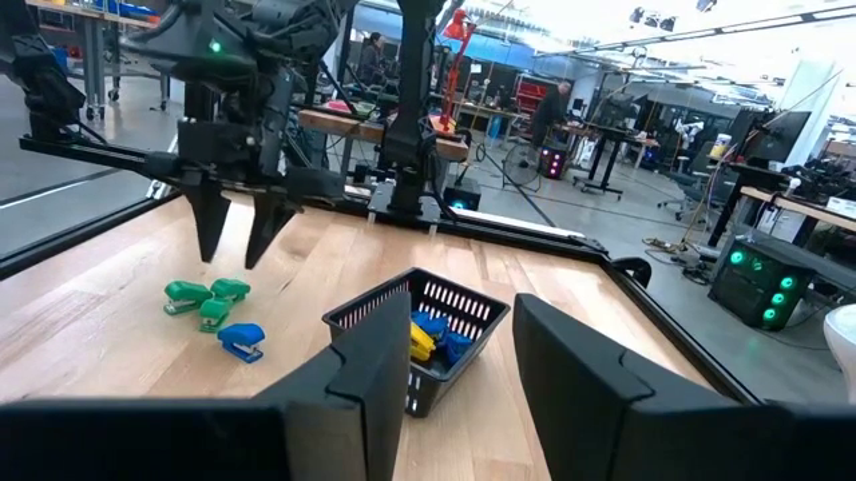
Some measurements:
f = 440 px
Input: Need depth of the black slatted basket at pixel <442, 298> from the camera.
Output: 456 mm
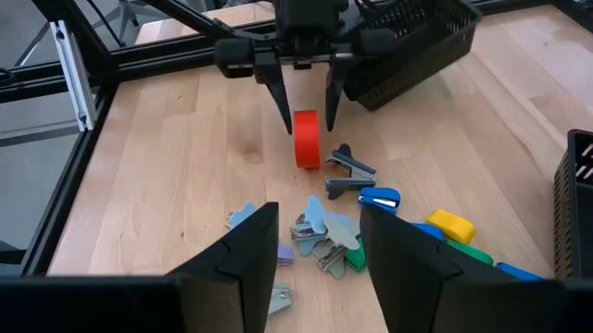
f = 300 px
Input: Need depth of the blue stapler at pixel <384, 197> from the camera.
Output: 291 mm
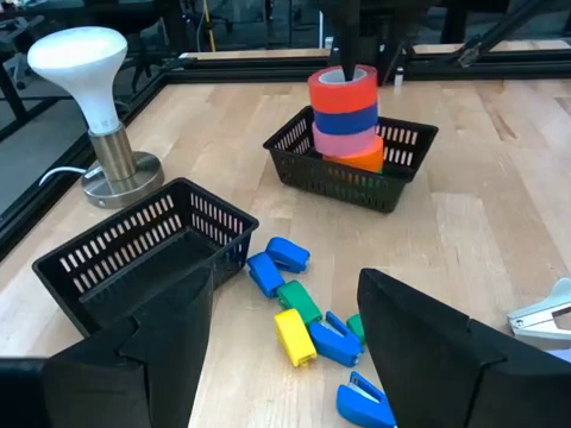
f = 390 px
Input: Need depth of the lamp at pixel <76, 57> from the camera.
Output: 361 mm
